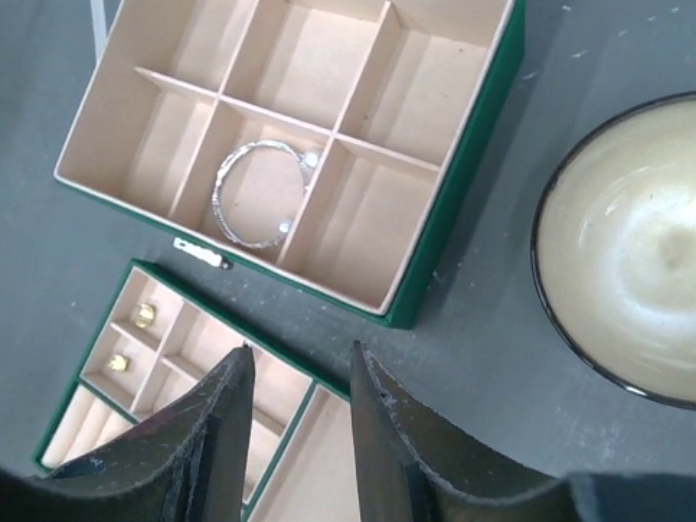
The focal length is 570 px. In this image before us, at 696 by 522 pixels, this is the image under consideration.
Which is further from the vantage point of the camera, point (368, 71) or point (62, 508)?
point (368, 71)

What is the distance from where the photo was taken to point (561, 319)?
24.5cm

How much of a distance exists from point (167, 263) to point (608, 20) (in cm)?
30.1

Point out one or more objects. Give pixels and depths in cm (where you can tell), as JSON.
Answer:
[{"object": "round bowl", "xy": [669, 250], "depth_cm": 28.4}, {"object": "silver bracelet", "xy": [258, 193]}, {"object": "tray", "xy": [287, 511], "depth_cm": 32.4}]

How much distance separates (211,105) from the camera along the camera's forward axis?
1.236 ft

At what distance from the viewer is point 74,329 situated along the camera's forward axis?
39.1 cm

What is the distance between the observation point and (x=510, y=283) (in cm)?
31.3

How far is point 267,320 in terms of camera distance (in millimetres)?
350

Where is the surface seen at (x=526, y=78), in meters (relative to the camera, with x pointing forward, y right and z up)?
(0.327, 0.100, 0.102)

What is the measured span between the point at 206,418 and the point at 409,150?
0.265 metres

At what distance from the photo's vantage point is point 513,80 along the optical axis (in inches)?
12.85

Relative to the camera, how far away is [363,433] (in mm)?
110

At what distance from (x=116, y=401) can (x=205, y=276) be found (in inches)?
3.87

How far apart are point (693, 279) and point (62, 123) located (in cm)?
42.5

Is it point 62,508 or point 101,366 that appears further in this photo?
point 101,366

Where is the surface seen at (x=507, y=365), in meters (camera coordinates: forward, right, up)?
(0.307, 0.086, -0.056)

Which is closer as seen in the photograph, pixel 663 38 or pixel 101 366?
pixel 663 38

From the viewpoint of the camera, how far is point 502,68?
0.291 metres
